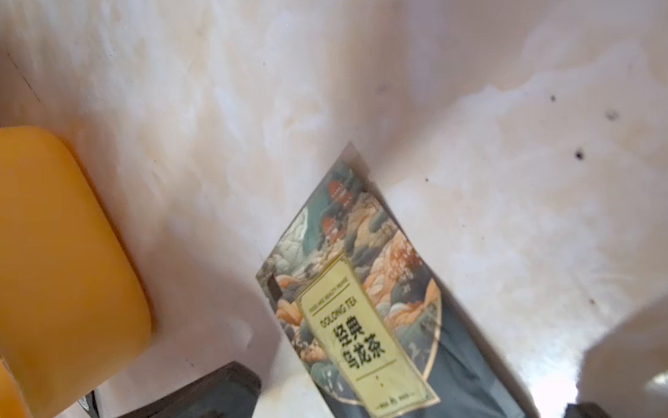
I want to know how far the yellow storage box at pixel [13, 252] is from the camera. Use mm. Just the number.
210
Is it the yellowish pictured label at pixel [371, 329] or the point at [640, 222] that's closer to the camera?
point at [640, 222]
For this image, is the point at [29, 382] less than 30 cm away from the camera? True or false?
True.
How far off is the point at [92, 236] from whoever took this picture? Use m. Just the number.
0.235
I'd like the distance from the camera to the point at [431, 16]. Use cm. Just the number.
9.0
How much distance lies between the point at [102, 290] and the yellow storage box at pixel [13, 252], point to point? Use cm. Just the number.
3.9
